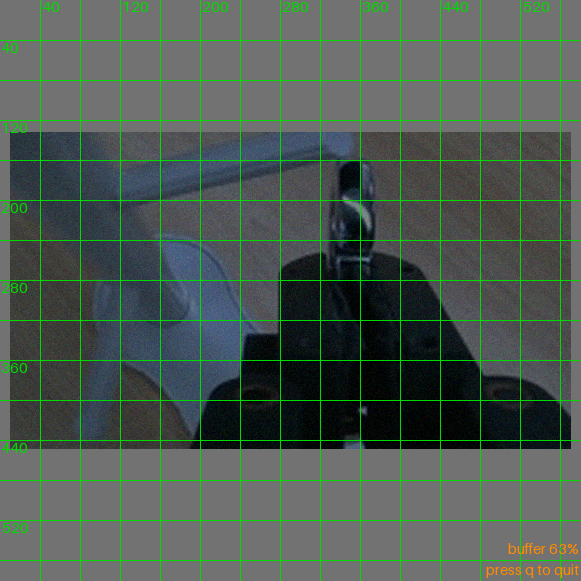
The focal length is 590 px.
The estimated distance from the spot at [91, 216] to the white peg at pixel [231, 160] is 3.6 cm.
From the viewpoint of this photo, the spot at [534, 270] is 26.5 cm away.
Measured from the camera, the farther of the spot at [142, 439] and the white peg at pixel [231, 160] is the spot at [142, 439].
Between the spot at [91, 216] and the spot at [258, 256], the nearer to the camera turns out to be the spot at [91, 216].
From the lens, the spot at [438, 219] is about 26.9 cm away.
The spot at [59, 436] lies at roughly 24.4 cm from the camera.
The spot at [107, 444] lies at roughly 24.4 cm from the camera.
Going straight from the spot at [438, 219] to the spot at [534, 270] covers 5.0 cm.
